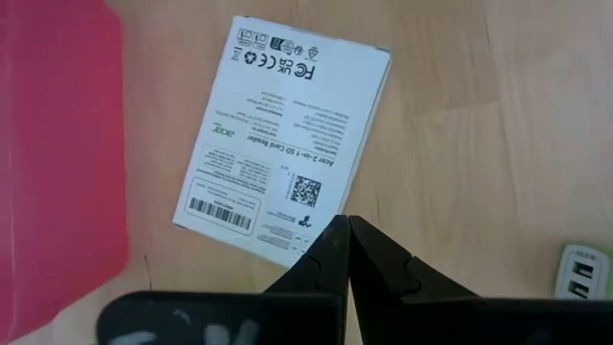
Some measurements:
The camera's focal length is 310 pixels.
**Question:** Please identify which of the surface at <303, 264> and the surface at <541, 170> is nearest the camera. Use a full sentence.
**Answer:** Looking at the surface at <303, 264> and the surface at <541, 170>, the camera sits closer to the surface at <303, 264>.

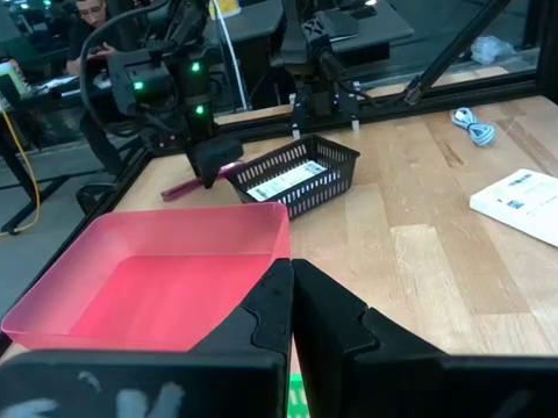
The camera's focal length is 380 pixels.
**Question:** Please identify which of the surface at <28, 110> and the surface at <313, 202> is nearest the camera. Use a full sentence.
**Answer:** Looking at the surface at <28, 110> and the surface at <313, 202>, the camera sits closer to the surface at <313, 202>.

